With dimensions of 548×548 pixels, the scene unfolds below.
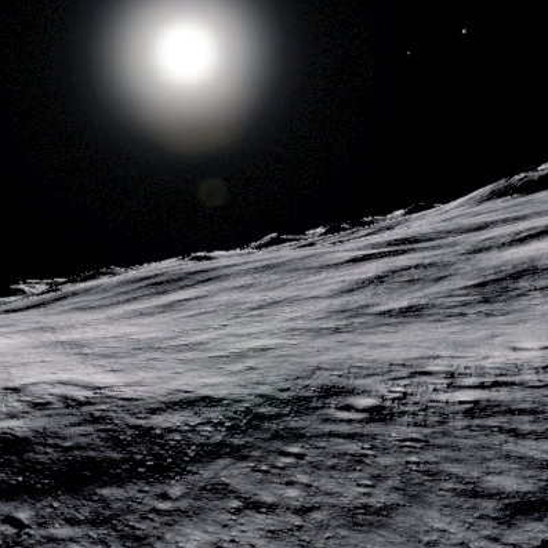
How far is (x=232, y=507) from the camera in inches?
510

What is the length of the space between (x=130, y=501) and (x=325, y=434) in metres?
6.83

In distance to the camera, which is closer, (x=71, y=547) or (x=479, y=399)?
(x=71, y=547)

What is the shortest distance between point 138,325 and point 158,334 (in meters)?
9.75

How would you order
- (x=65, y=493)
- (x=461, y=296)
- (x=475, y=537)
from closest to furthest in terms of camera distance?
1. (x=475, y=537)
2. (x=65, y=493)
3. (x=461, y=296)

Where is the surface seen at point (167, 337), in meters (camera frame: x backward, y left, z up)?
(-35.64, 8.77, -5.11)

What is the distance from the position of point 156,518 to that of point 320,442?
5.91 m

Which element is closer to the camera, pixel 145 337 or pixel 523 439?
pixel 523 439

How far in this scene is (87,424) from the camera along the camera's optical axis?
18.6 m

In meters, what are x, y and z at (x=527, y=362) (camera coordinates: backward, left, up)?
(-20.28, -10.34, -3.55)

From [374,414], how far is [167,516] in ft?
27.1

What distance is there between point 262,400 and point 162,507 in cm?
740

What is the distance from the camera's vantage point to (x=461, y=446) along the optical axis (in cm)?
1465

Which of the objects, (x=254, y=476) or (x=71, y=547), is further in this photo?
(x=254, y=476)

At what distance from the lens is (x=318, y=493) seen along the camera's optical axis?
13.2 m

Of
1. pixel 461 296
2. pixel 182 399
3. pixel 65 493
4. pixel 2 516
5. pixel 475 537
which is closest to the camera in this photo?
pixel 475 537

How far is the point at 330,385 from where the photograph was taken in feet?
68.1

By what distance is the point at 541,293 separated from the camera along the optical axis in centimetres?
3229

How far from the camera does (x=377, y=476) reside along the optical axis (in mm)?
13689

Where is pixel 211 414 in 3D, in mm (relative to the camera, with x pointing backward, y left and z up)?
(-19046, 2728, -5871)

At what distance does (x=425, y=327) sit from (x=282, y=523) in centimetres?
1843

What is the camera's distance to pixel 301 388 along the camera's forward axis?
20855 mm

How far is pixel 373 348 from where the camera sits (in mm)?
25302
